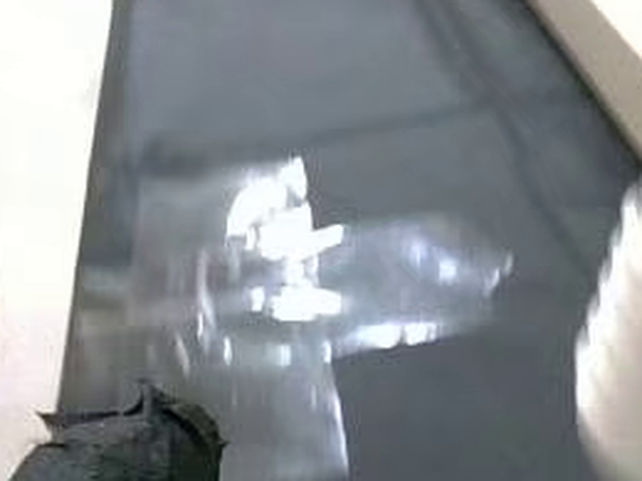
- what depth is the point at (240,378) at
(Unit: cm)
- 28.7 centimeters
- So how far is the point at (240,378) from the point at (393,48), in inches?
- 8.4 inches
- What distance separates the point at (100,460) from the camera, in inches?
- 3.3 inches
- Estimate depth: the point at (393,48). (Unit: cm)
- 45.2 centimeters
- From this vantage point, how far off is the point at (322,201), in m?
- 0.357 meters
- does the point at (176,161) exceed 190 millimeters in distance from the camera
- Yes
